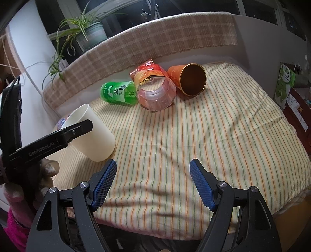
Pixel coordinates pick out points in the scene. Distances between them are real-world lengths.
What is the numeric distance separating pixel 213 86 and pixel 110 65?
0.329 m

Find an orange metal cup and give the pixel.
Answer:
(189, 79)

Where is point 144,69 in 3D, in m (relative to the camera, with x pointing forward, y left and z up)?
(0.228, 0.018, 0.124)

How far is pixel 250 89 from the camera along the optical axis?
19.4cm

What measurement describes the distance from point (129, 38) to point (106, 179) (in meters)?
0.377

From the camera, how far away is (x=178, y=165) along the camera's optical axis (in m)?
0.156

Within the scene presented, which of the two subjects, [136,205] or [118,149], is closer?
[136,205]

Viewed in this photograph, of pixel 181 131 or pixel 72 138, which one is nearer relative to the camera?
pixel 72 138

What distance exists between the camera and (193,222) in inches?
3.91

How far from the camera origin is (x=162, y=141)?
0.637ft

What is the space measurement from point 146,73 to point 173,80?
0.204ft

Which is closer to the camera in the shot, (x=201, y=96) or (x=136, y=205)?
(x=136, y=205)

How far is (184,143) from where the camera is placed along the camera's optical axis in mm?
176

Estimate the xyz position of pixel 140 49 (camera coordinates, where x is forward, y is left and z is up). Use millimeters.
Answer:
(315, 39, 249)

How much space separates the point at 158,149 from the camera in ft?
0.612

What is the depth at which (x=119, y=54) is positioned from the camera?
1.063ft

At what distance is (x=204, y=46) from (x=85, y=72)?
431mm

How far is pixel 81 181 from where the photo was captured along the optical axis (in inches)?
7.55
